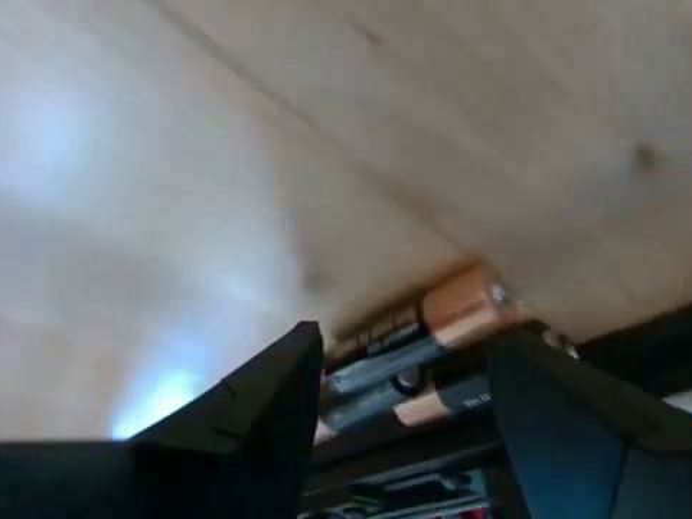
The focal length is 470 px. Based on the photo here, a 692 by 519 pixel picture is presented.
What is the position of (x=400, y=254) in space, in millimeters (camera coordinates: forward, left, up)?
(97, -11, 1)

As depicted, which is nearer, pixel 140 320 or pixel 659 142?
pixel 659 142

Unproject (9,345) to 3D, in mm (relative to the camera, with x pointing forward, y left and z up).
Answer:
(126, 89, -23)

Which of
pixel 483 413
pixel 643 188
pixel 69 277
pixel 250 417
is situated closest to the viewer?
pixel 250 417

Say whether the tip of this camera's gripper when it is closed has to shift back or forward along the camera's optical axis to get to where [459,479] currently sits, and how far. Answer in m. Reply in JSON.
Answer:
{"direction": "forward", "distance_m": 0.046}

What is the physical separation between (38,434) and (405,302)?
16.0cm

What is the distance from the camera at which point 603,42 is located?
0.202 ft

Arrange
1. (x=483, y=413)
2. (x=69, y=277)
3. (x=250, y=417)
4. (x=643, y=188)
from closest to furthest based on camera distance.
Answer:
(x=250, y=417) < (x=643, y=188) < (x=69, y=277) < (x=483, y=413)

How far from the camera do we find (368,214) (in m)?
0.088

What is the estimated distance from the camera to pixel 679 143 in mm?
75

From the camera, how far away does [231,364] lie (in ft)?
0.446

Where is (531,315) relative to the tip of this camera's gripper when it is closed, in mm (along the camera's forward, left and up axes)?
(8, -32, 4)

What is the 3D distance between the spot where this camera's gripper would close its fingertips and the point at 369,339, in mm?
9

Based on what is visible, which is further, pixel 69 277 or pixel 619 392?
pixel 69 277

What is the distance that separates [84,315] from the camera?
115mm

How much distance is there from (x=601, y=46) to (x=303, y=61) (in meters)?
0.041

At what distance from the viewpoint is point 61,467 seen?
0.035m

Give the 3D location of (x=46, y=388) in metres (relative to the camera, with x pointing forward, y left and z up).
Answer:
(0.149, 0.093, -0.040)

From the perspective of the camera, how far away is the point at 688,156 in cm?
7.7

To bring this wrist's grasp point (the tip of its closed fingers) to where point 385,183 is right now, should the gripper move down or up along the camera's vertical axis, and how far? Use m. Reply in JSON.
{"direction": "up", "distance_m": 0.032}

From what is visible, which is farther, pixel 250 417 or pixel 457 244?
pixel 457 244

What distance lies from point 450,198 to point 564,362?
35 mm

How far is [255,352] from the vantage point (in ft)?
0.428

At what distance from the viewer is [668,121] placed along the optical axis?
0.234 feet

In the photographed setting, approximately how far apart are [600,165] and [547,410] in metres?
0.042

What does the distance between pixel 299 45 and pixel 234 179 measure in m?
0.027

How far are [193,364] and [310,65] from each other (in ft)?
0.324
